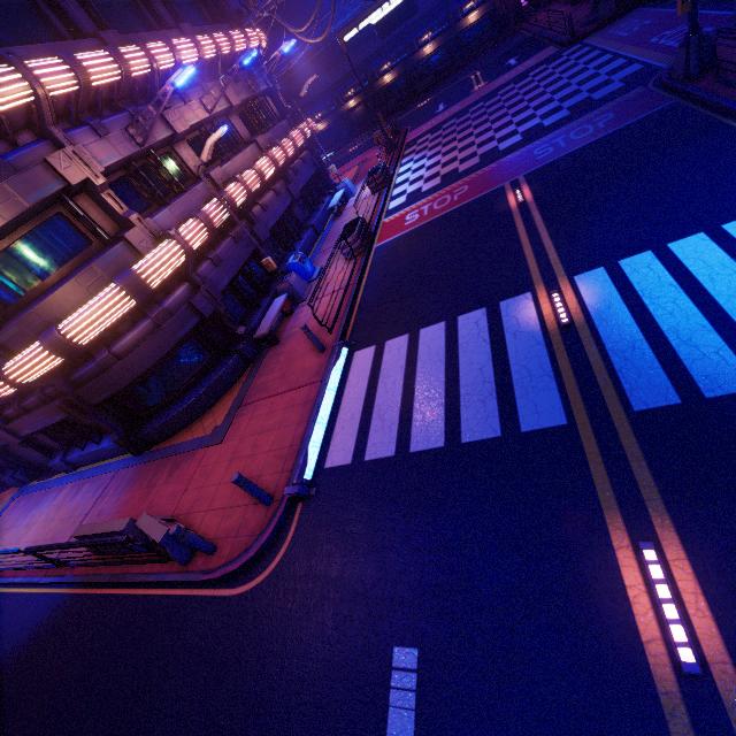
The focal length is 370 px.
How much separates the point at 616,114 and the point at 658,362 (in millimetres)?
11382

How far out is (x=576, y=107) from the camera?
14.6m

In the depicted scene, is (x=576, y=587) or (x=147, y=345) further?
(x=147, y=345)

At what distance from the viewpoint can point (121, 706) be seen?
6.58m

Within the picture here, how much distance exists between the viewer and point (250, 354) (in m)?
13.4

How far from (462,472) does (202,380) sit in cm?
990

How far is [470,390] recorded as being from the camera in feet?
24.2

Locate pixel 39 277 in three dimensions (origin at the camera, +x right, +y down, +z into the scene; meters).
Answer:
(-8.98, -2.47, 10.07)

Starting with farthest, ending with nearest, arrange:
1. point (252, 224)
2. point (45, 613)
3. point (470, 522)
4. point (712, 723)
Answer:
point (252, 224), point (45, 613), point (470, 522), point (712, 723)

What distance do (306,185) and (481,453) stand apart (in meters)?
21.1

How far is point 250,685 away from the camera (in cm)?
563

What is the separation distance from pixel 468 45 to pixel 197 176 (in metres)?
41.4

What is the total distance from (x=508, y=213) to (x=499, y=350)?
614 cm

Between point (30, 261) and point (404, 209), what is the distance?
44.7 feet

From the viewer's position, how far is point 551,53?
74.3ft

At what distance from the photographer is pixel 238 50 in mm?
17750

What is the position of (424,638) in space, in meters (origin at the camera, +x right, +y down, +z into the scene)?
(0.75, 3.57, 4.85)

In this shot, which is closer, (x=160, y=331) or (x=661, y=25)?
(x=160, y=331)

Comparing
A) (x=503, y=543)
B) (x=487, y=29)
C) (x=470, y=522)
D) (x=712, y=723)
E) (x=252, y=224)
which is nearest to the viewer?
(x=712, y=723)

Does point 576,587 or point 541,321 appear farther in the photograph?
point 541,321

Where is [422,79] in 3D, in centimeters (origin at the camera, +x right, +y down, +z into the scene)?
(587, -3097, 3956)

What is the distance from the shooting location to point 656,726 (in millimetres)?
3408

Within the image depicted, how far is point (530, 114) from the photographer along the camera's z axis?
16922 mm
